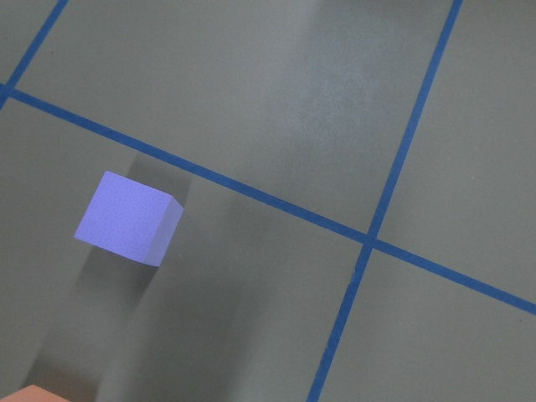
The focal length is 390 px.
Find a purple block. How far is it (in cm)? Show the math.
Position in the image: (131, 218)
Opposite edges: (117, 253), (143, 184)
Span in the image = sqrt((143 - 117)^2 + (253 - 184)^2) = 74 px
Real span: about 6.0 cm
Distance = focal length * real span / span in the image = 390 * 6.0 / 74 = 31.6 cm
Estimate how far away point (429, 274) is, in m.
0.381
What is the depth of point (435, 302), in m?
0.375
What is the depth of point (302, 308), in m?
0.369
